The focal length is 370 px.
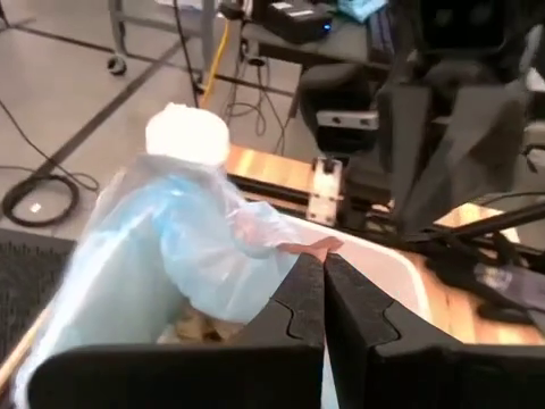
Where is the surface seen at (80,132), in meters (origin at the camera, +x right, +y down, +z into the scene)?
(-1.044, -0.392, 2.056)

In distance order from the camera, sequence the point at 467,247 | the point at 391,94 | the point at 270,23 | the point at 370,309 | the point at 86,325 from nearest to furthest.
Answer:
the point at 370,309, the point at 391,94, the point at 86,325, the point at 467,247, the point at 270,23

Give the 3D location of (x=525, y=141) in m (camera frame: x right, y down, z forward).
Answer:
(0.121, -0.030, 0.168)

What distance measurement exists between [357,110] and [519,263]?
552 millimetres

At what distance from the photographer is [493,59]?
0.18m

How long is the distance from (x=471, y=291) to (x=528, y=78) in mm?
534

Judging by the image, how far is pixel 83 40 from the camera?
2.76 metres

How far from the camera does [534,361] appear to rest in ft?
0.11

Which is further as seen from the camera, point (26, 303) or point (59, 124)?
point (59, 124)

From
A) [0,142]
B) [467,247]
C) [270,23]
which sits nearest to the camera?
[467,247]

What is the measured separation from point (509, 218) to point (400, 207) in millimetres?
507

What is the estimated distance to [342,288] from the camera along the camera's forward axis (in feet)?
0.26

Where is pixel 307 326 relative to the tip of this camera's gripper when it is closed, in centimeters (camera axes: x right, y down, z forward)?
(-1.0, 0.1, -4.5)

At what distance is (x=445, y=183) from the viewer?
0.525ft

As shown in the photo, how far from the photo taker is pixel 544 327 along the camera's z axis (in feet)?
1.87

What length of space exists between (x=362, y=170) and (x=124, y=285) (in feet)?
1.32

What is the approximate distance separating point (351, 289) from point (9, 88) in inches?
109.45

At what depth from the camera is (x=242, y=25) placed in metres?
0.89

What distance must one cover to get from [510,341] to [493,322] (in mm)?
37

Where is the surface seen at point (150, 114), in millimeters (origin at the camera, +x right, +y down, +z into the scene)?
(-729, -542, 2252)

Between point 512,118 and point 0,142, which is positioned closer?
point 512,118

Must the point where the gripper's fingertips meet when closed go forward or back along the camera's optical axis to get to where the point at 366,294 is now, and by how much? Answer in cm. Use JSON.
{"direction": "back", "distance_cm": 3.2}

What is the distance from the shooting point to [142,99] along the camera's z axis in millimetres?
2347

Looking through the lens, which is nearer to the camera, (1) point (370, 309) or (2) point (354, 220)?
(1) point (370, 309)

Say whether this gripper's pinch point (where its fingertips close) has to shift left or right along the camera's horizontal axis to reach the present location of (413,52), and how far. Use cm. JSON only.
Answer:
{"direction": "right", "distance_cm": 6.3}

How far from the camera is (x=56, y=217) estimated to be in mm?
1612

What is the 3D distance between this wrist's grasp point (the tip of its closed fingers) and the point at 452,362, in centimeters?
7.2
